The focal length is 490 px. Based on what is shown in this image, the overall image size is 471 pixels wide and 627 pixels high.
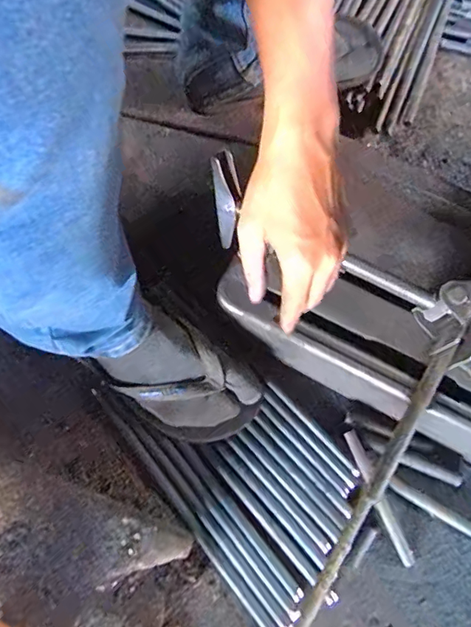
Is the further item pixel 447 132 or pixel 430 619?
pixel 447 132

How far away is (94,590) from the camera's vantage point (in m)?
0.43

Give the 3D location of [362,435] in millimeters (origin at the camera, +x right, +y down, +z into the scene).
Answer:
(135, 131, 522)

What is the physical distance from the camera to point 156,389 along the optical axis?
48.5cm

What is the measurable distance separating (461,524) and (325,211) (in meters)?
0.37

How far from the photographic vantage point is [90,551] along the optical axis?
0.44 meters

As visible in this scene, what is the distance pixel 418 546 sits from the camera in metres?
0.49

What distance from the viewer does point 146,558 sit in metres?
0.44

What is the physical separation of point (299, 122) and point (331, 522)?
1.260 ft

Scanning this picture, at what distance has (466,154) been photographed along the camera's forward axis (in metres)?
0.66

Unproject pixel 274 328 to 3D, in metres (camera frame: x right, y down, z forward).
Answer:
(0.040, 0.015, 0.500)

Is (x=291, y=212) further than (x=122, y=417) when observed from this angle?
No

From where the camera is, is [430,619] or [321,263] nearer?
[321,263]

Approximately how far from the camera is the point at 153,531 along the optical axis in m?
0.45

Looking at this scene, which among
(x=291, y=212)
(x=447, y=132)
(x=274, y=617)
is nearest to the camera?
(x=291, y=212)

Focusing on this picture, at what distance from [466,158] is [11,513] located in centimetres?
67.9

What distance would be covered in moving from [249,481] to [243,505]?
0.03 metres

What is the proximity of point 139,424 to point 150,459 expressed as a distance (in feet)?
0.13

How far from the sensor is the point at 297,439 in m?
0.52

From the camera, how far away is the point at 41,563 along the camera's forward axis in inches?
17.27

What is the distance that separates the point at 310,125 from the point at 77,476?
0.40 meters

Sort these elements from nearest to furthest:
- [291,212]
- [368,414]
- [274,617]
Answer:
[291,212] → [274,617] → [368,414]

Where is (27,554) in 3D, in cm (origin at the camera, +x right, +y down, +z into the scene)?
(-18.8, 21.7, 44.1)
